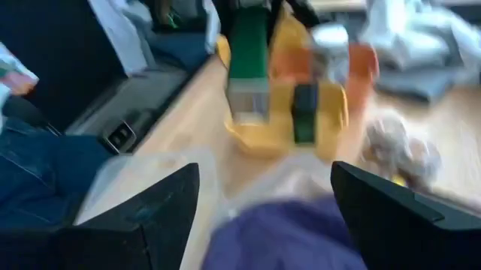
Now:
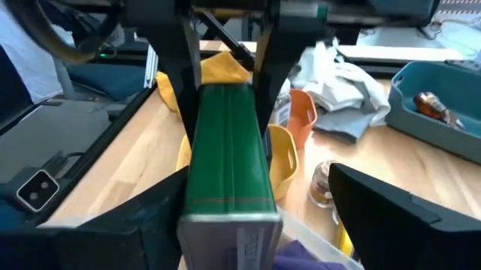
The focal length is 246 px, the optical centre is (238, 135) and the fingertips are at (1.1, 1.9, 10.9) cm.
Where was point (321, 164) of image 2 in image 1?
[374, 123]
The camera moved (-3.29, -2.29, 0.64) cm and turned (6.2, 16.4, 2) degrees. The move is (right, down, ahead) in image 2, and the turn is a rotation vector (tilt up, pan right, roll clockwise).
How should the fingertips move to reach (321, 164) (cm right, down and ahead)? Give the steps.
Match in image 1: (374, 123)
Lens distortion: small
Without the rotation = (374, 123) rotated by (-6.2, -16.4, -2) degrees = (293, 147)
Shift in x = 293 - 321 = -28 px
Pixels from centre = 293 - 238 = 55 px
Depth = (focal length * move right - pixels from centre * move ahead) / shift = (246 * (-3.29) - 55 * 0.64) / (-28) = (-809.34 - 35.2) / (-28) = -844.54 / (-28) = 30.2 cm
Right of the camera = (x - centre x) * depth / focal length = (321 - 238) * 30.2 / 246 = 10.2 cm
Down from the camera = (y - centre y) * depth / focal length = (164 - 135) * 30.2 / 246 = 3.6 cm
Offset = (right, down, depth) - fingertips = (10.2, 3.6, 30.2) - (1.1, 1.9, 10.9) = (9.1, 1.7, 19.3) cm
Between the fingers? no
